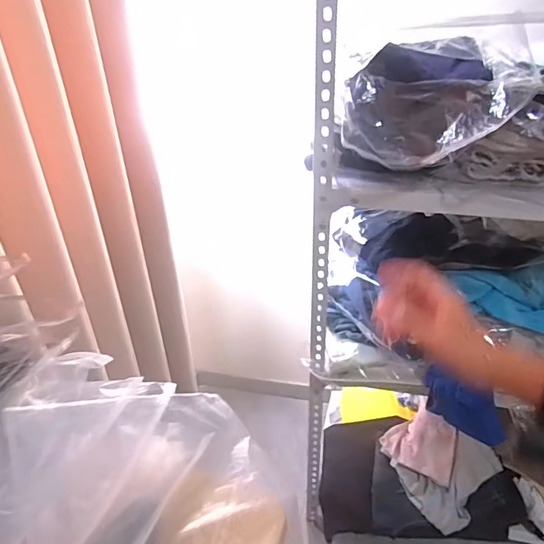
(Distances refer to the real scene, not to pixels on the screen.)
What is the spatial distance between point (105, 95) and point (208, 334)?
105.9 cm

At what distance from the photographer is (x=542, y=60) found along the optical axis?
29.27 inches

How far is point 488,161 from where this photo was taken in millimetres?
673

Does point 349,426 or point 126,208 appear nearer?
point 126,208

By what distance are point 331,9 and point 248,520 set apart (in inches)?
24.80

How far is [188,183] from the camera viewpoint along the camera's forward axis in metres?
1.49

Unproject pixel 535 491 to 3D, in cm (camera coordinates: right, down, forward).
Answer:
(63.6, 53.2, 102.6)

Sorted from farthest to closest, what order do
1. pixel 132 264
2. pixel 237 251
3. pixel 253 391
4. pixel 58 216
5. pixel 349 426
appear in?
pixel 253 391 > pixel 237 251 > pixel 349 426 > pixel 132 264 > pixel 58 216

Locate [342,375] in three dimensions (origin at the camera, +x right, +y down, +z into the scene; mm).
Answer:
(145, 211, 911)

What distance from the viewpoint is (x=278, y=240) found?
61.67 inches

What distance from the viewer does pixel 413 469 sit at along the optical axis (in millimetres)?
1120

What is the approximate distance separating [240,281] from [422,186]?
1036mm

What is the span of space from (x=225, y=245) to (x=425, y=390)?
94.3 cm

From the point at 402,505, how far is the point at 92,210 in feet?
3.27

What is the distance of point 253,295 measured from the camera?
1674mm

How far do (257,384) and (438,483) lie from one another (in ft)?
2.69

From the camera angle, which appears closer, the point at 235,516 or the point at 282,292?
the point at 235,516

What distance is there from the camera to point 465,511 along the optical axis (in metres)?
1.07

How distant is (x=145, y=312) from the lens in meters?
1.06

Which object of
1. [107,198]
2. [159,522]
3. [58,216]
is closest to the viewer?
[159,522]

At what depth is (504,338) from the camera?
75.7 centimetres

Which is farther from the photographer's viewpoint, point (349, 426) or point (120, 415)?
point (349, 426)

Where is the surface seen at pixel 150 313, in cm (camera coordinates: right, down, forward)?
(-27.1, 9.4, 107.1)
